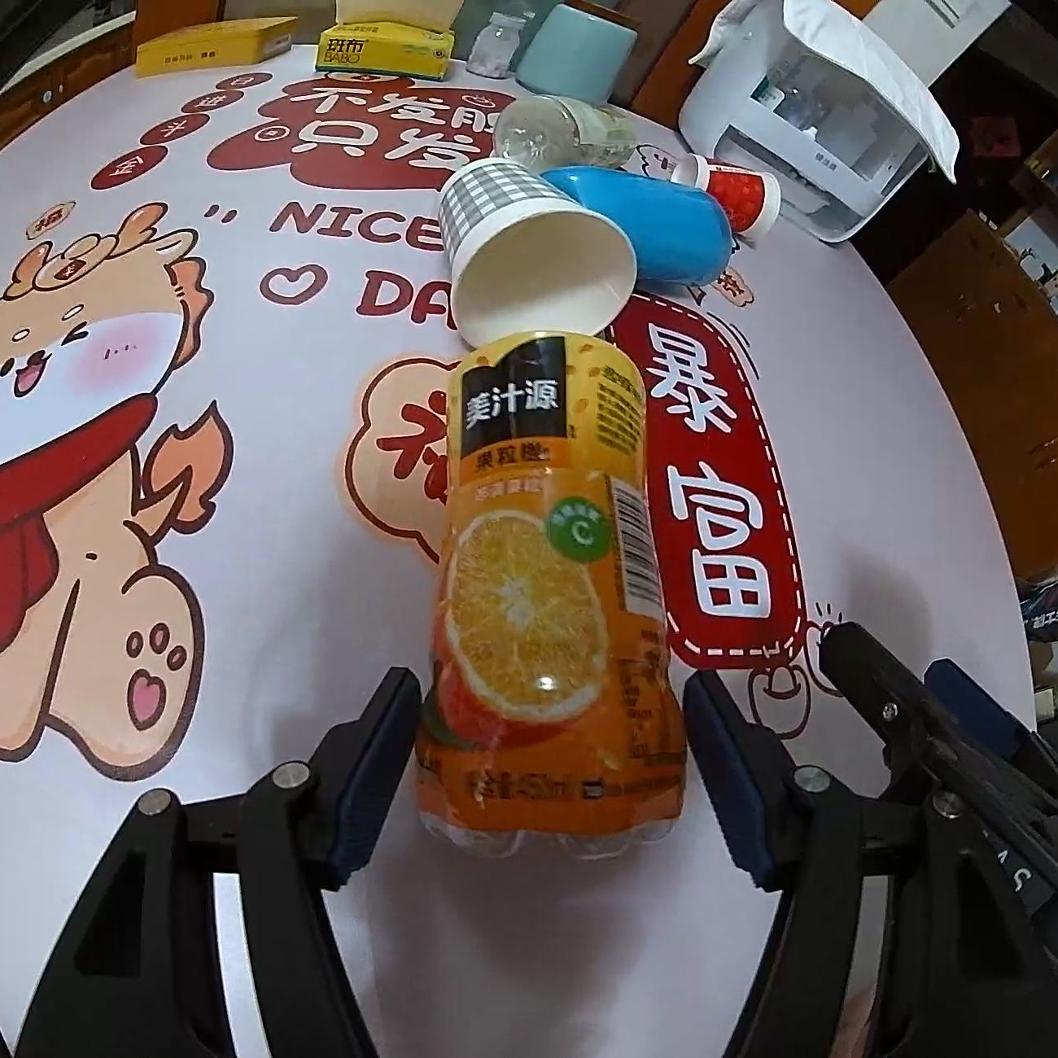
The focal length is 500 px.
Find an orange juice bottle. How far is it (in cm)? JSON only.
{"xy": [550, 721], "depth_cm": 8.8}
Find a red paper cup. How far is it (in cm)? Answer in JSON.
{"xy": [749, 196], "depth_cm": 30.7}
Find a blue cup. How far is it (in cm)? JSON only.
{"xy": [677, 229], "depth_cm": 21.3}
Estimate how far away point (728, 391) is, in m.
0.250
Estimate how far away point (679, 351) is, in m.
0.246
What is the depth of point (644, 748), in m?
0.090
